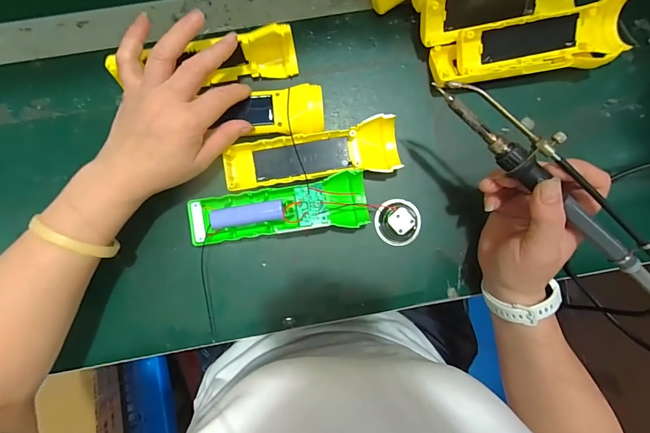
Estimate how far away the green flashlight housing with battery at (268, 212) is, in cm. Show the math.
Endpoints: (189, 222), (366, 197)
True size ≈ 16.7 cm
Size in pixels = √((366 − 189)² + (222 − 197)²) = 179 px
Focal length ≈ 360 px
Depth = focal length × true size ÷ size in pixels = 360 × 16.7 ÷ 179 = 33.6 cm
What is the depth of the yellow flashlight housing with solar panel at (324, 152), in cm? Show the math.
Endpoints: (223, 170), (396, 142)
True size ≈ 16.6 cm
Size in pixels = √((396 − 223)² + (170 − 142)²) = 175 px
Depth = focal length × true size ÷ size in pixels = 360 × 16.6 ÷ 175 = 34.1 cm
